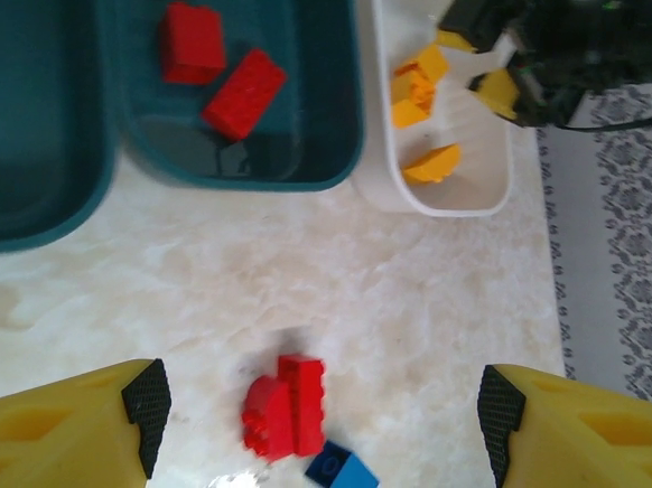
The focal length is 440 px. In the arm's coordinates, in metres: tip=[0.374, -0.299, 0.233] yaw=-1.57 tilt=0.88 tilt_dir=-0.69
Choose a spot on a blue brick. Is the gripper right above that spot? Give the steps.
Blue brick: pixel (336, 468)
Spot straight below the gripper: (103, 328)
Offset right in the image ≈ 0.157 m
Offset up in the image ≈ -0.101 m
Image right, in the arm's axes = (cos(yaw), sin(yaw)) = (cos(-1.57), sin(-1.57)) = (0.001, -1.000)
Image up, in the arm's axes = (-sin(yaw), cos(yaw)) = (1.000, 0.001)
Move = offset right × image right + offset up × image up = 0.157 × (0.001, -1.000) + (-0.101) × (1.000, 0.001) = (-0.101, -0.157) m
New position = tip + move = (0.374, -0.299) + (-0.101, -0.157) = (0.273, -0.456) m
Distance to move = √((-0.101)² + (-0.157)²) = 0.187 m
Lined up (within 0.02 m)? 0.187 ≥ 0.02, so no
